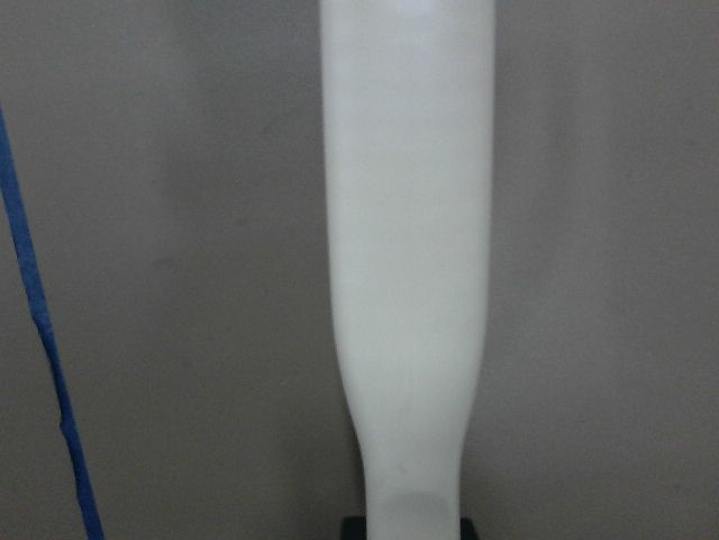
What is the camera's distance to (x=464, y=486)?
30.2 centimetres

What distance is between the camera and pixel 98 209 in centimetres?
26.5

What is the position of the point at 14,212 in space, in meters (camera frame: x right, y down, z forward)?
(-0.178, -0.029, 0.265)

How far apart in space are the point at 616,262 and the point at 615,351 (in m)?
0.050

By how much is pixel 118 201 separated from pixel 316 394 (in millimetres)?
145

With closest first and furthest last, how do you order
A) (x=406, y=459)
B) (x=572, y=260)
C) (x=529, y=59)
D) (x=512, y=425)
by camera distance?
(x=406, y=459) → (x=529, y=59) → (x=572, y=260) → (x=512, y=425)

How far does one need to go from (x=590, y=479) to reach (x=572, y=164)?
18.1 centimetres

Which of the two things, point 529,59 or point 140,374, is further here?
point 140,374

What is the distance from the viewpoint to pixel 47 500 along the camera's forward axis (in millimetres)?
304

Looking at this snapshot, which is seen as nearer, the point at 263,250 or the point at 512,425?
the point at 263,250

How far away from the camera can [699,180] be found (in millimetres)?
262

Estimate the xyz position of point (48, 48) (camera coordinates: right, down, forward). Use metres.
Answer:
(-0.149, -0.105, 0.247)

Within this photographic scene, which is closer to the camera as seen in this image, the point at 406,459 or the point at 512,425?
the point at 406,459

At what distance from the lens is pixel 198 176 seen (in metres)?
0.261

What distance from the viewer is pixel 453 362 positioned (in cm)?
16.2

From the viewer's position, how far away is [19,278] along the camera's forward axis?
0.896ft

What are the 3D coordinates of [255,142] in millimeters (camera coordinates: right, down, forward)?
(-52, -62, 258)

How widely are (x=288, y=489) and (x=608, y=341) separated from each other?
19.9cm

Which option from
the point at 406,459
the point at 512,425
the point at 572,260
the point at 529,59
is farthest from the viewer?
the point at 512,425

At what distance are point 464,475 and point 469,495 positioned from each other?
14mm

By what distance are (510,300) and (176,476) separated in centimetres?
21.4

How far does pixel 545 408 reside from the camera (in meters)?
0.291

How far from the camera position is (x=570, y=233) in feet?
0.881
